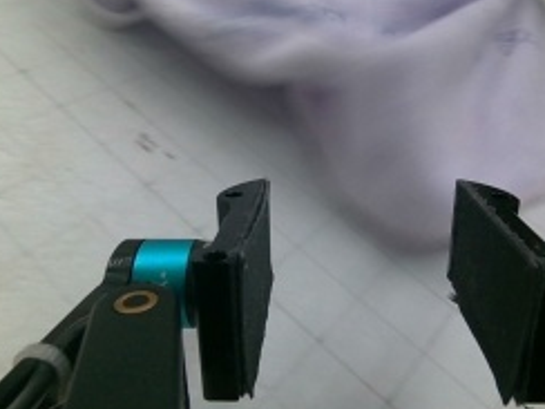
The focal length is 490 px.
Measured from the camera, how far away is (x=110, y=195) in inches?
6.05

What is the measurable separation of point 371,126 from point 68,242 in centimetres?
10.4

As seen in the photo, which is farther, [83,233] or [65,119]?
[65,119]

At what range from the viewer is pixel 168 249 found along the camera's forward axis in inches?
3.18

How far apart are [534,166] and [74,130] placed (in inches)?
6.94

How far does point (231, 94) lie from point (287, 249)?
0.076m

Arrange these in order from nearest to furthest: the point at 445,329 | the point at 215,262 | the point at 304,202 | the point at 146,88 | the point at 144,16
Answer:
the point at 215,262 < the point at 445,329 < the point at 304,202 < the point at 146,88 < the point at 144,16

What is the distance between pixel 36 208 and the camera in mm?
146

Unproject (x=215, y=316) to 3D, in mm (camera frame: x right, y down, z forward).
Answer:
(-8, 16, 73)

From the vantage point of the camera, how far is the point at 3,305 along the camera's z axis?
0.412 feet

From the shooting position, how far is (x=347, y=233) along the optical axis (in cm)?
15.9

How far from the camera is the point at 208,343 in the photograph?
74 mm

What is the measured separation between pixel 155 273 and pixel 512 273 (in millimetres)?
57

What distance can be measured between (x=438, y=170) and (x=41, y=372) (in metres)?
0.137

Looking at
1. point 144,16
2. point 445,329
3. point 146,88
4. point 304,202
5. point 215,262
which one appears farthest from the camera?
point 144,16

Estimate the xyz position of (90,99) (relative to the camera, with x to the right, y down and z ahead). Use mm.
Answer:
(-65, -38, 180)

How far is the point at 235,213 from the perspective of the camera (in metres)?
0.088

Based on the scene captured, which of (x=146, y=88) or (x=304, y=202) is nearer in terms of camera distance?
(x=304, y=202)

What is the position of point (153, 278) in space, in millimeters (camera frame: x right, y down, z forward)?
(-18, 11, 78)

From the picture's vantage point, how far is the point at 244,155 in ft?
0.575

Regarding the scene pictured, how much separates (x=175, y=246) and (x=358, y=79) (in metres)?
0.117

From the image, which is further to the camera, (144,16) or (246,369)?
(144,16)

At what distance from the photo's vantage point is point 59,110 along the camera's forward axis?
0.174m
